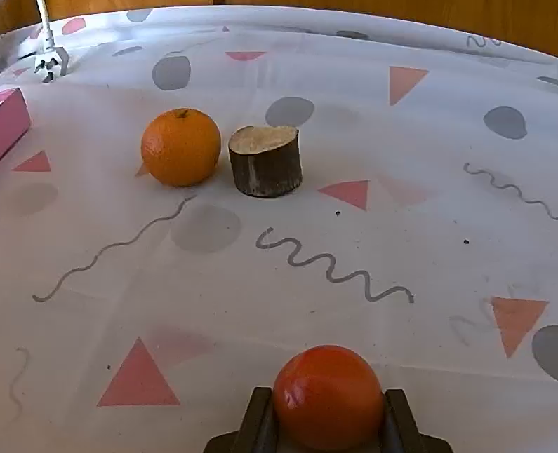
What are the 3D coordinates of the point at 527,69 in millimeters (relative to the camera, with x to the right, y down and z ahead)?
(221, -153, 331)

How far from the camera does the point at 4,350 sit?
13.2cm

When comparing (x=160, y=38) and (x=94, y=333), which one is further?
(x=160, y=38)

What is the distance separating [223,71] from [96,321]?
200 millimetres

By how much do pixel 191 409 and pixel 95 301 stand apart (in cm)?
6.0

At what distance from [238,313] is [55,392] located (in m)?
0.070

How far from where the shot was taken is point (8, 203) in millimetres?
200

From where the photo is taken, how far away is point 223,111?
0.265m

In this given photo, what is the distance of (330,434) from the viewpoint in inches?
3.89

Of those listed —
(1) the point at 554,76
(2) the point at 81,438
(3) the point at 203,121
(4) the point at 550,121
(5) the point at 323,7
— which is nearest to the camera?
(2) the point at 81,438

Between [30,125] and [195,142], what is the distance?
161 mm

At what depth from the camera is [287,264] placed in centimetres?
16.5

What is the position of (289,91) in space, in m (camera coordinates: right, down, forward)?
(0.005, -0.089, 0.275)

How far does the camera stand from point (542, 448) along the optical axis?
0.100 metres

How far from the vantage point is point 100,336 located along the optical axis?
0.138m

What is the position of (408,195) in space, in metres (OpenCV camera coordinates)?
(0.061, -0.016, 0.199)

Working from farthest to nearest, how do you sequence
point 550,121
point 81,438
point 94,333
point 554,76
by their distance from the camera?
point 554,76 > point 550,121 > point 94,333 > point 81,438

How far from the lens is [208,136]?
0.652 ft

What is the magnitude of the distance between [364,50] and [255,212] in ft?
0.721

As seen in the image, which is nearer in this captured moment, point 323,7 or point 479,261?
point 479,261

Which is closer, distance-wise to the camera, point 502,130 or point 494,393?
point 494,393

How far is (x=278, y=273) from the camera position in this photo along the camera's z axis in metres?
0.162

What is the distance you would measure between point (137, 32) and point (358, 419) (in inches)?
17.26
